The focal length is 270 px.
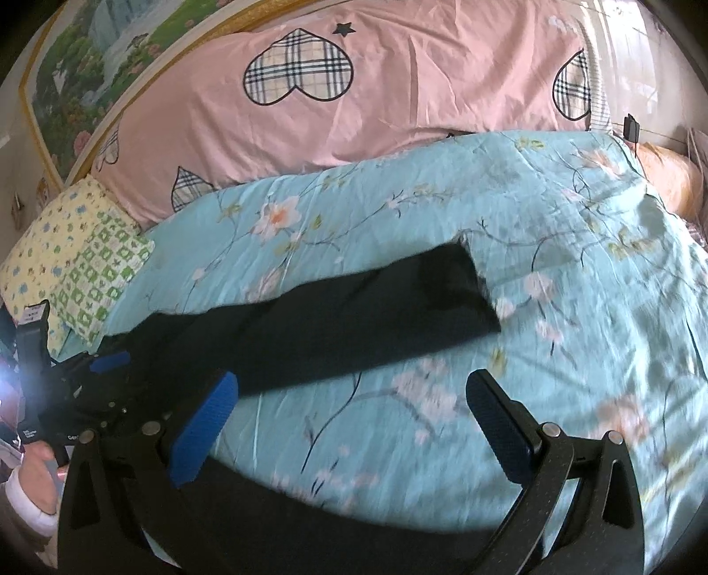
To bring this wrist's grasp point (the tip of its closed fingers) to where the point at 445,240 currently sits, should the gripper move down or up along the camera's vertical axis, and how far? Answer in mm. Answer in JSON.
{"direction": "up", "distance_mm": 90}

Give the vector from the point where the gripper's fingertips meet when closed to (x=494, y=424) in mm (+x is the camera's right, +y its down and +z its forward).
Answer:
(49, 10, -52)

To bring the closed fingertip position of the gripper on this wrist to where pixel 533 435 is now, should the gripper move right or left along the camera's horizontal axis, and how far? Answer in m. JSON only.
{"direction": "right", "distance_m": 0.054}

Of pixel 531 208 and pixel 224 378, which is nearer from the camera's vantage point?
pixel 224 378

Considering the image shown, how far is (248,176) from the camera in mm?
525

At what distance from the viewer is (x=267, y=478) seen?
162 mm

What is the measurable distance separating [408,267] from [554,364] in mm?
155

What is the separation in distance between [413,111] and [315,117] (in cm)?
18.2

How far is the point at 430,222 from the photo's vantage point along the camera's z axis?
29.5 cm

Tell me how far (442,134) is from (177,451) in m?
0.534

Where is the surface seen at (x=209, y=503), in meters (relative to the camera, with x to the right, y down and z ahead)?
(-0.113, 0.170, 0.147)

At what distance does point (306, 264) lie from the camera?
0.330 meters

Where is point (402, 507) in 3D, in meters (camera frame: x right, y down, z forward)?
(0.031, 0.129, 0.123)

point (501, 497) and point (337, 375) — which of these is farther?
point (337, 375)

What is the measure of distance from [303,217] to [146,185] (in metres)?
0.516

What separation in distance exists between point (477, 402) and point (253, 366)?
21.2 cm

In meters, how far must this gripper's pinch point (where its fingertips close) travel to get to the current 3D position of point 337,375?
0.087

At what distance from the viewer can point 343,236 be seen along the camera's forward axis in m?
0.337

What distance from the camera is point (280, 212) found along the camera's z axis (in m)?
0.451

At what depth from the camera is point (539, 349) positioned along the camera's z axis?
161 millimetres

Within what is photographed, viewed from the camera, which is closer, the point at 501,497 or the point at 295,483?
the point at 501,497

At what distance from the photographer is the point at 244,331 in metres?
0.289

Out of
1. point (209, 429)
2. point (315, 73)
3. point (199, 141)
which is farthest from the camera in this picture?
point (199, 141)

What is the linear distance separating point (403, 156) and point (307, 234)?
21.9 cm

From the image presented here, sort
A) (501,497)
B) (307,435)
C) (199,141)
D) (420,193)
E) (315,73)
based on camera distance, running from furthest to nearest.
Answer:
(199,141)
(315,73)
(420,193)
(307,435)
(501,497)

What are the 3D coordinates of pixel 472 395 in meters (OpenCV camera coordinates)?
(0.049, 0.042, 0.097)

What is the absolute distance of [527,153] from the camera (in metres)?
0.327
